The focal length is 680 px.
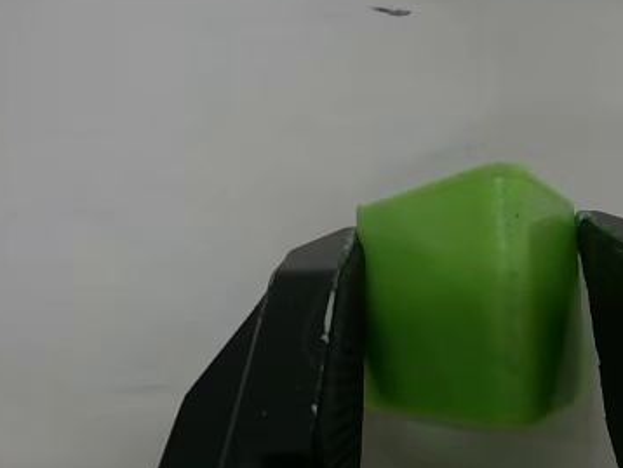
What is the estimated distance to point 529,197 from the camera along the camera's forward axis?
0.273 ft

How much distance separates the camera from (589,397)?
0.309ft

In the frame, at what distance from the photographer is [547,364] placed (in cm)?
8.2

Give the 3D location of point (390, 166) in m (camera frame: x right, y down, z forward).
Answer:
(0.013, -0.011, 0.108)

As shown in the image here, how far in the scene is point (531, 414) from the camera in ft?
0.260

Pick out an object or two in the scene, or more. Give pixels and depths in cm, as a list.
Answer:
- light green block [468,293]: 8.2 cm

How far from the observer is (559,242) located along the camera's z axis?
0.290 ft

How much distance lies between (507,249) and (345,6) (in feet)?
0.194

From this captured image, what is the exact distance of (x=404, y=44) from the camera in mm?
114

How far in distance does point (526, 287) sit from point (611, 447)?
1.17 inches

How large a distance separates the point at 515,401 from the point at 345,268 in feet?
0.083

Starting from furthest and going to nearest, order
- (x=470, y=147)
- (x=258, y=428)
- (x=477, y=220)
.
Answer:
(x=470, y=147)
(x=477, y=220)
(x=258, y=428)

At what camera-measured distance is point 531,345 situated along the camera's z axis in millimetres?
79

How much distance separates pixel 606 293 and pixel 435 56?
0.167 ft

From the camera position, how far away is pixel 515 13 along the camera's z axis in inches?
4.46

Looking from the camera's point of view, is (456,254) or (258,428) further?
(456,254)

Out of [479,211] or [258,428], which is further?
[479,211]

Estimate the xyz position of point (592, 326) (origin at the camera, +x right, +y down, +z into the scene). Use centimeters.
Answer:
(3.7, 1.2, 8.7)
